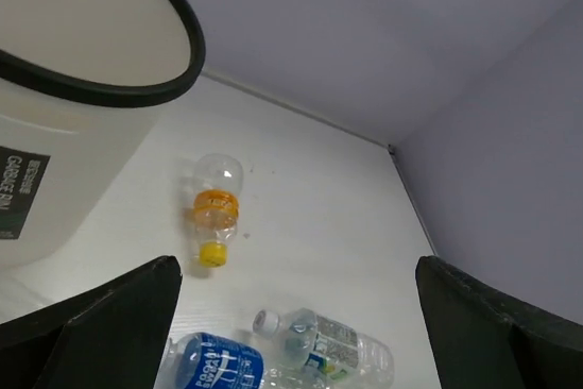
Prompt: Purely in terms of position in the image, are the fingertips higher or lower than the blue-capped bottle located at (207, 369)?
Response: higher

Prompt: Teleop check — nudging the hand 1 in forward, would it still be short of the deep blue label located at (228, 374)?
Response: yes

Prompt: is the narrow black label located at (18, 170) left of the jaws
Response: yes

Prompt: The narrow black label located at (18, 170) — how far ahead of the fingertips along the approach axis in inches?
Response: approx. 4 in

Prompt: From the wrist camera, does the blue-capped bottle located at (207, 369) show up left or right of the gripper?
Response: left

